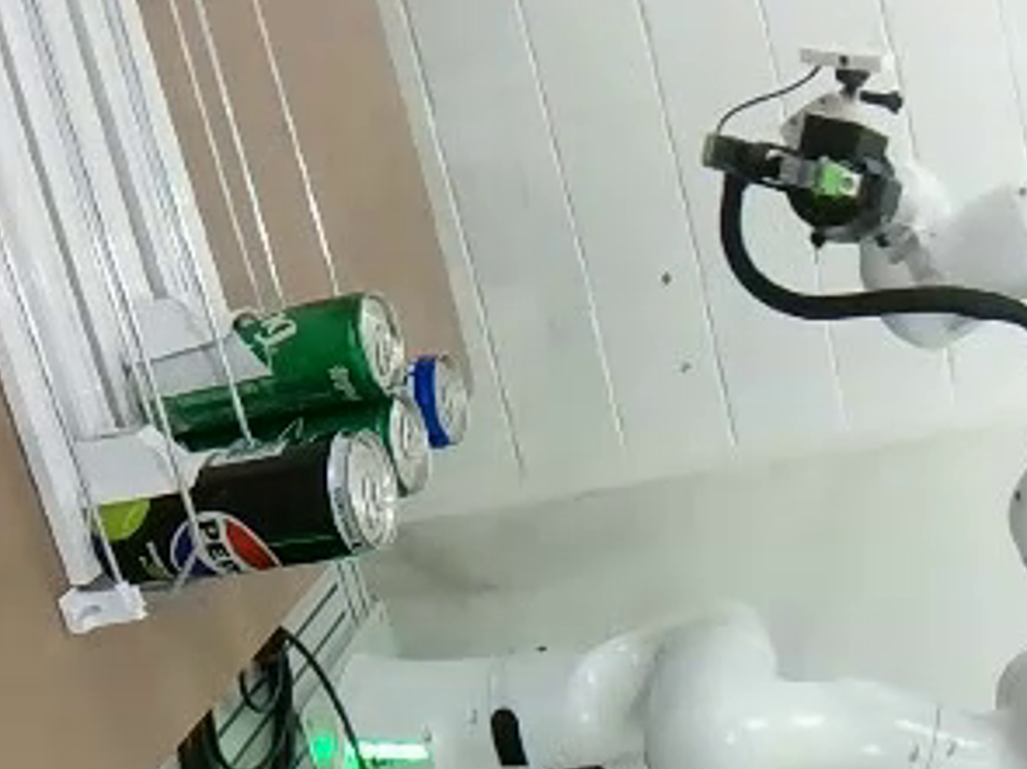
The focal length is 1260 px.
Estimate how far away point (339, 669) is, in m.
1.154
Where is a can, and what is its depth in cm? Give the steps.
Position in the image: (276, 506)
Opposite edges: (102, 535), (394, 486)
Span in pixels = sqrt((394 - 102)^2 + (535 - 486)^2) = 296 px
True span: about 13.6 cm
Depth = focal length * true span / span in pixels = 1260 * 13.6 / 296 = 57.9 cm
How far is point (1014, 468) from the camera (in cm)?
184.7
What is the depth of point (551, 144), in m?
1.945
